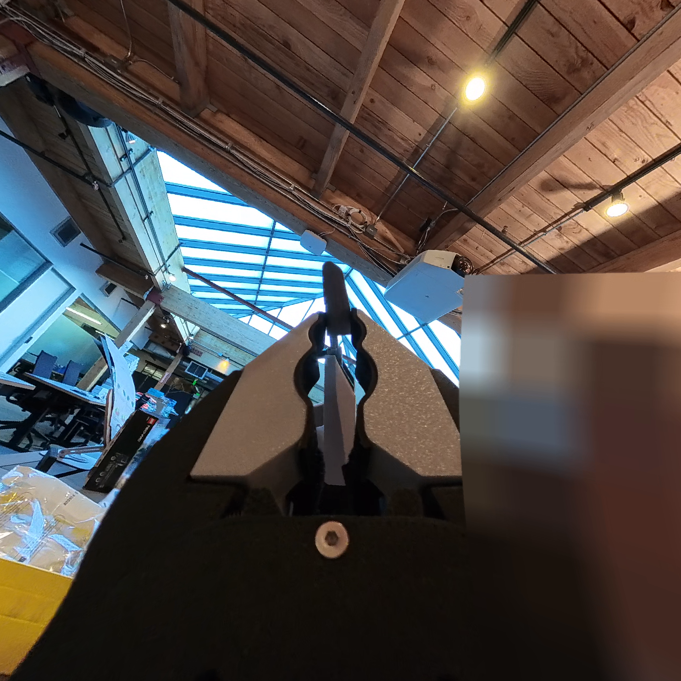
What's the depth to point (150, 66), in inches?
Roughly 98.0in from the viewpoint.
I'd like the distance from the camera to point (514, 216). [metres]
I'd say 2.452m.
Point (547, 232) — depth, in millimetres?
It's about 2405mm away.
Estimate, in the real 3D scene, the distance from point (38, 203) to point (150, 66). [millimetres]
Roughly 3472mm in a straight line.
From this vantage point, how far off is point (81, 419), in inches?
That's 151.9in.
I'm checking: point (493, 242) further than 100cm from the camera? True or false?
true
